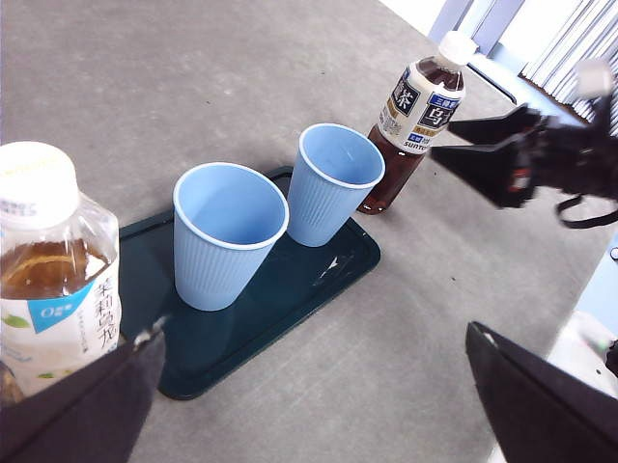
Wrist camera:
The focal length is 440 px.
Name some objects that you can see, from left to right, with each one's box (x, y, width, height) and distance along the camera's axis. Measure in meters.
- clear bottle with tea: [0, 142, 121, 253]; 0.183 m
- dark green tray: [120, 211, 260, 188]; 0.431 m
- light blue plastic cup: [173, 162, 116, 149]; 0.374 m
- light blue plastic cup: [288, 123, 97, 124]; 0.453 m
- clear bottle with tea: [358, 31, 119, 184]; 0.411 m

